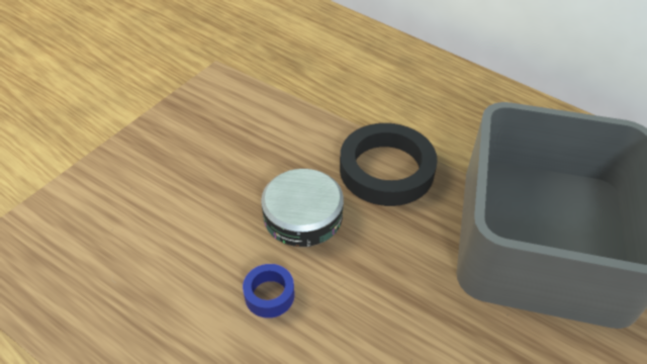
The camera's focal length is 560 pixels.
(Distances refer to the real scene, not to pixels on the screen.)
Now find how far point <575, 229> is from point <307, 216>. 279 mm
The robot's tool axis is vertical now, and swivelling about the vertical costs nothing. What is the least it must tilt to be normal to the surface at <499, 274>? 90 deg
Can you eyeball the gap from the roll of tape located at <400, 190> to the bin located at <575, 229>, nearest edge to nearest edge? 36 mm
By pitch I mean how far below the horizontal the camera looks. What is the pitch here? 48 deg
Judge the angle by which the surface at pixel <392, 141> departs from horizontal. 90 deg
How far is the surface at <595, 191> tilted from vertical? 90 deg
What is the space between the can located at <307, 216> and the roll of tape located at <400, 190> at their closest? 21 mm
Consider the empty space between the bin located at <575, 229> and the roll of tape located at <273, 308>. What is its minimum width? 160 mm
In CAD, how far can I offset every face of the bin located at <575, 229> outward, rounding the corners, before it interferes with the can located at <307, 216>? 124 mm
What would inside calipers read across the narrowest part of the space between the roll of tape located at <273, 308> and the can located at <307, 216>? 34 mm
